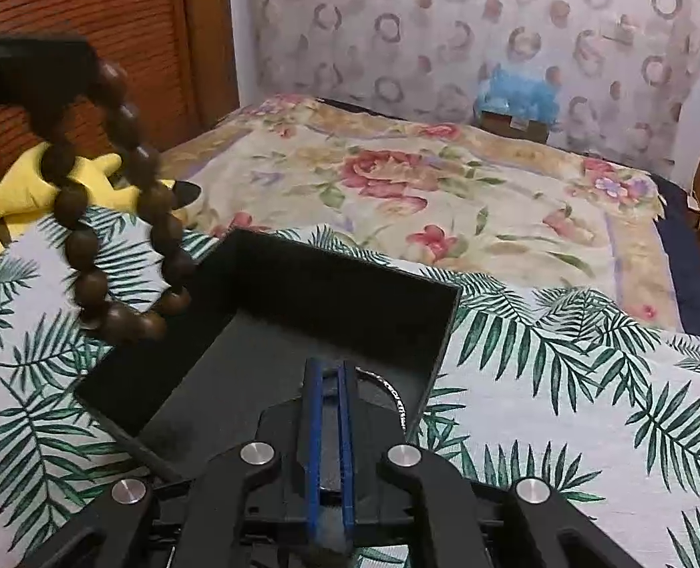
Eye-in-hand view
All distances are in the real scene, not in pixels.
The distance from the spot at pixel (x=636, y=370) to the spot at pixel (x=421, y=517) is 0.222 metres.
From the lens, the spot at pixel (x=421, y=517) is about 0.066 metres away.
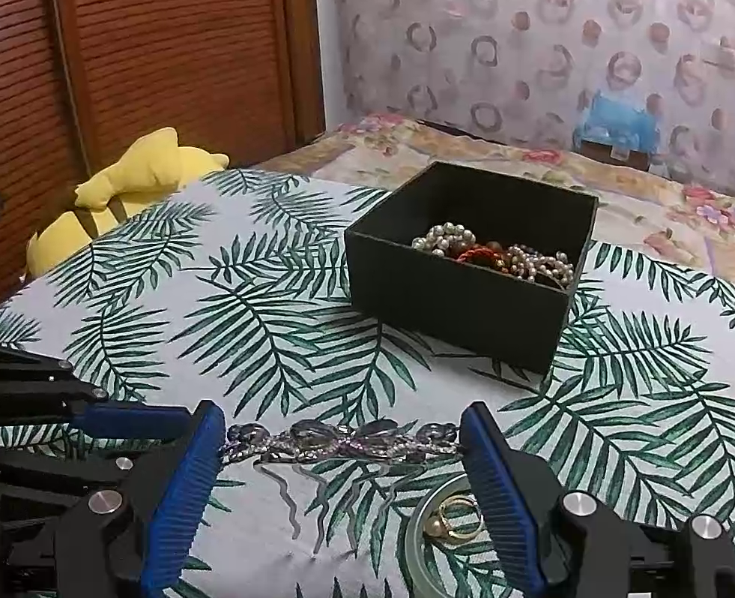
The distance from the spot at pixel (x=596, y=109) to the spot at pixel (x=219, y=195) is 1.869 metres.
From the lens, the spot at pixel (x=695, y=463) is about 0.180 metres away.
